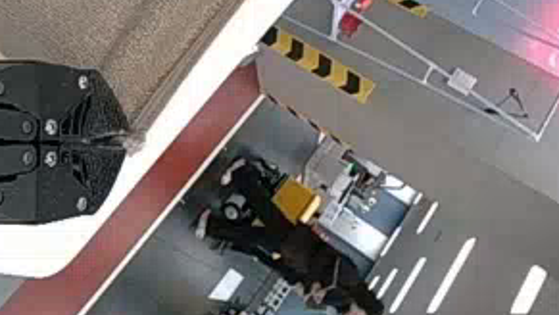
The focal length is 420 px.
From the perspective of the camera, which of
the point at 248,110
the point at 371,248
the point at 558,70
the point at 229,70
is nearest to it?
the point at 229,70

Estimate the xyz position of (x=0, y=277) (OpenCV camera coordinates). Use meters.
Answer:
(-1.250, 0.539, 1.829)

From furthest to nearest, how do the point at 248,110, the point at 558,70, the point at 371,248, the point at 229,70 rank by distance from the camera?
the point at 371,248
the point at 248,110
the point at 558,70
the point at 229,70

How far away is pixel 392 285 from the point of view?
31.805ft

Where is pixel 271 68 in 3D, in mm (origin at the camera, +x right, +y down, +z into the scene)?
(-53, -583, 2698)

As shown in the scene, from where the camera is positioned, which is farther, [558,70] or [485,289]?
[485,289]

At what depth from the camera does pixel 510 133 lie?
2.144 metres

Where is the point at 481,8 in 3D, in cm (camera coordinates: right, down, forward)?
(114.3, -84.7, 236.8)

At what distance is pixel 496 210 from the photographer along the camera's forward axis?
2.409m

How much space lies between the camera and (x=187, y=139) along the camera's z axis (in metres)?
2.677

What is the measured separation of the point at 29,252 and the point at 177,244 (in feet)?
10.993

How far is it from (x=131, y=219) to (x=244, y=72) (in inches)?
48.09

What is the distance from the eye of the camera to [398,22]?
7.922 ft

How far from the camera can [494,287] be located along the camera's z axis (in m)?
4.551

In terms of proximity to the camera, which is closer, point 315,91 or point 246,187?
point 315,91

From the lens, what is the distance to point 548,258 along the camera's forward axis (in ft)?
8.173

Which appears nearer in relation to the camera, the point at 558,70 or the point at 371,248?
the point at 558,70

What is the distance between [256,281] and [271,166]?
21.506 feet

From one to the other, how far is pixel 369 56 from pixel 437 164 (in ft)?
2.398

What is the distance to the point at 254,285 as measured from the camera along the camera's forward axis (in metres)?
10.038

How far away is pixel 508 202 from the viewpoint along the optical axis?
2.282 metres

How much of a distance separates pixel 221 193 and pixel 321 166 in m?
3.361

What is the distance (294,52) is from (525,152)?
4.279 feet
